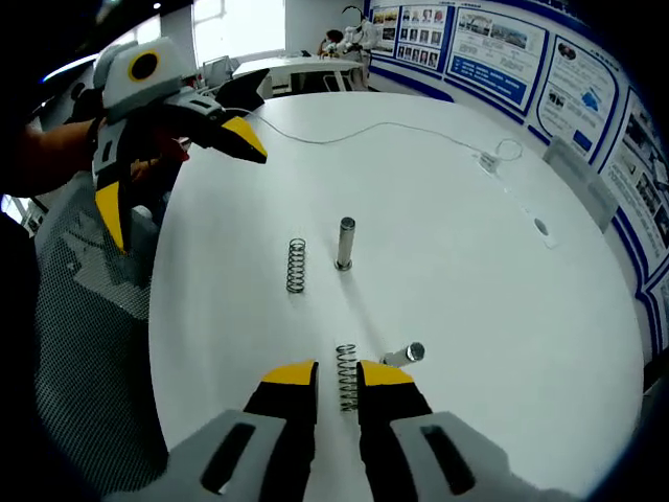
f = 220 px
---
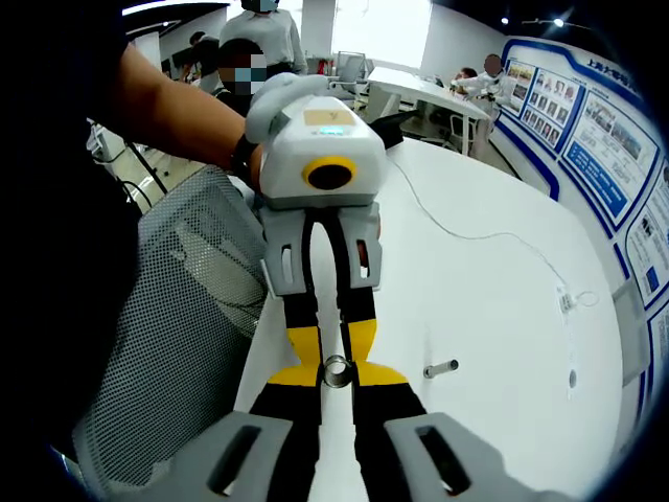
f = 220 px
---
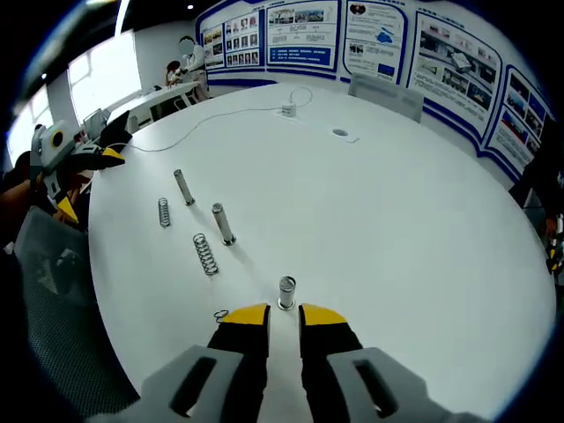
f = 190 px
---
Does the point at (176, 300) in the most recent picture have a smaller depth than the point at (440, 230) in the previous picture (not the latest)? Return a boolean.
True
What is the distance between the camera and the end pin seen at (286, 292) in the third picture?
12.7 cm.
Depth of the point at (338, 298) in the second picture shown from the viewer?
15.6 cm.
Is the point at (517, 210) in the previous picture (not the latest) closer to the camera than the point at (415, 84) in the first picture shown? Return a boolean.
True
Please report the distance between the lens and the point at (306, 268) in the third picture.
19.3 cm.
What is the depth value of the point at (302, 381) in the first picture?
8.0 cm.
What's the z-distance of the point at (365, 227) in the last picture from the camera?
22.9 cm.
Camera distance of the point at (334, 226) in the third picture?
23.0 cm.
